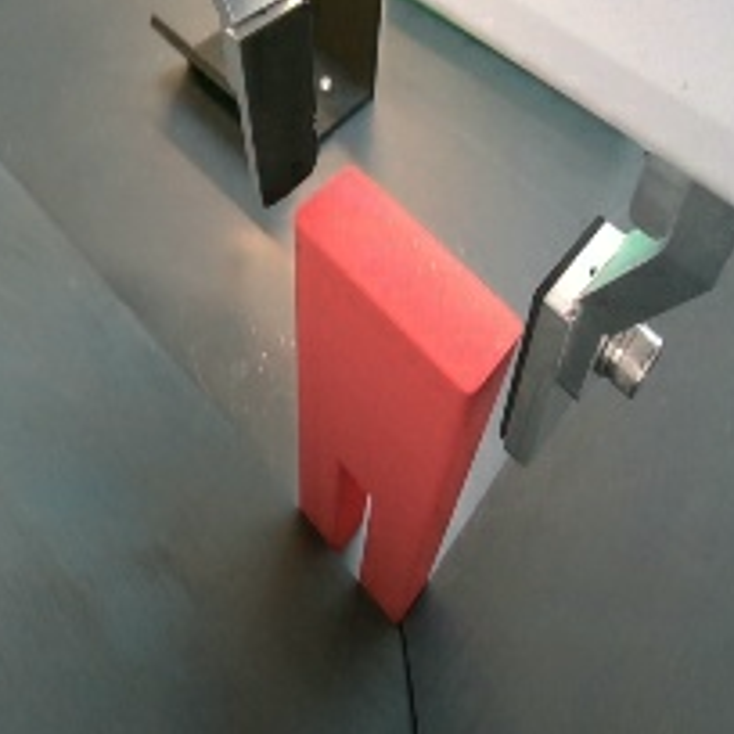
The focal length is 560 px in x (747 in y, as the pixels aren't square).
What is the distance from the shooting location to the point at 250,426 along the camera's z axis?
296mm

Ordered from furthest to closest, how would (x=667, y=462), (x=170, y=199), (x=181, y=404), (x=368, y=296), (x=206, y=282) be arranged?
(x=170, y=199) → (x=206, y=282) → (x=181, y=404) → (x=667, y=462) → (x=368, y=296)

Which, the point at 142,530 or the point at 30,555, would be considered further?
the point at 142,530

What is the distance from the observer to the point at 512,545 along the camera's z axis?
242 millimetres

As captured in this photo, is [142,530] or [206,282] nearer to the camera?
[142,530]

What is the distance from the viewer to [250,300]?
1.092 ft

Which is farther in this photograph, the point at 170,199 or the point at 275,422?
the point at 170,199

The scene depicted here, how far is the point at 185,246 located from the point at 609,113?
1.016 feet

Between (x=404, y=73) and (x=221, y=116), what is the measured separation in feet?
0.476

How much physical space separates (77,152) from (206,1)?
161 millimetres

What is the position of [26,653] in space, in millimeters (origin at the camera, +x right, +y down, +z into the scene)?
(-86, 54, 139)

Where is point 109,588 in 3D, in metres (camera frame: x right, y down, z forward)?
(-0.078, 0.050, 0.168)

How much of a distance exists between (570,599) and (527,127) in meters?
0.304

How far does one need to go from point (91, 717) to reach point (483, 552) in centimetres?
16.6

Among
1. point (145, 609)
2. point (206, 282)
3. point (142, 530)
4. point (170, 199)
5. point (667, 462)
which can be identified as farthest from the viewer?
point (170, 199)

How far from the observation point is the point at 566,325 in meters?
0.112

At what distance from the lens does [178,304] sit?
32.8 centimetres

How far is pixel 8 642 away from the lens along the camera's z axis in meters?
0.138

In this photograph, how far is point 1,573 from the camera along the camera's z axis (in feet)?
0.493

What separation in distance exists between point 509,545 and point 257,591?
0.109 meters

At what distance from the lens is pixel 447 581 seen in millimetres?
250

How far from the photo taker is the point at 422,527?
0.182 m

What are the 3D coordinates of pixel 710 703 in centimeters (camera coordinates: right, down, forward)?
(9.4, 6.9, 15.0)
